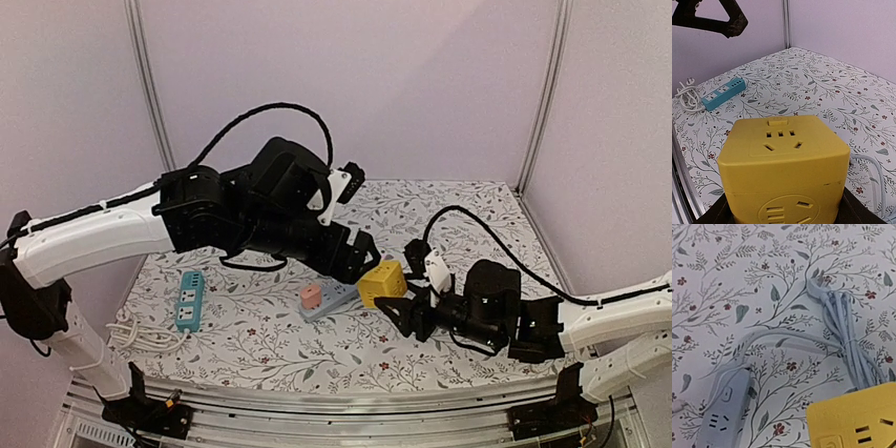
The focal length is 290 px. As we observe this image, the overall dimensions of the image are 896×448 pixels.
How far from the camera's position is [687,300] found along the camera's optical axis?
0.449 m

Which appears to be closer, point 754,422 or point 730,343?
point 754,422

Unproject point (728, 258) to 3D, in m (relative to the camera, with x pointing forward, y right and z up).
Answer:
(0.489, -0.099, 0.134)

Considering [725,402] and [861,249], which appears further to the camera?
[861,249]

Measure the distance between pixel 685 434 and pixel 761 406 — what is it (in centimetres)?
10.9

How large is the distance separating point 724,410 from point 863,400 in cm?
22.7

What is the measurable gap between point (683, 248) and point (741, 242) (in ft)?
0.356

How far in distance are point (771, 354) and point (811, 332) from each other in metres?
0.068

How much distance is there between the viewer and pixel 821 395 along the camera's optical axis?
38.0 centimetres

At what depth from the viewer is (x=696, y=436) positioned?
35.4 centimetres

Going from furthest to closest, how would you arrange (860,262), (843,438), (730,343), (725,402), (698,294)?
(860,262) > (698,294) > (730,343) > (725,402) > (843,438)

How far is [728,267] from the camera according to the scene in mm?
479

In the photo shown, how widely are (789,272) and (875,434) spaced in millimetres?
368

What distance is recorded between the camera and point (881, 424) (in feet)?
0.479

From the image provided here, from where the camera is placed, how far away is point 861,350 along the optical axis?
378 millimetres

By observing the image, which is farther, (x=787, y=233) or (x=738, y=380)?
(x=787, y=233)

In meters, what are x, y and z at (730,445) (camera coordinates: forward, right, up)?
(0.325, -0.068, -0.127)

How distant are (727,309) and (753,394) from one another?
0.461ft

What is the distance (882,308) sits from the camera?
0.445 meters

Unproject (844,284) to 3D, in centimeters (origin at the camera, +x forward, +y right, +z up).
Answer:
(46.5, 9.8, 8.5)

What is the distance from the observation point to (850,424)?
0.503ft

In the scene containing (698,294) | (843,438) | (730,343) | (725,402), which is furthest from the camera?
(698,294)

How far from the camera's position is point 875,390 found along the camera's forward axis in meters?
0.157
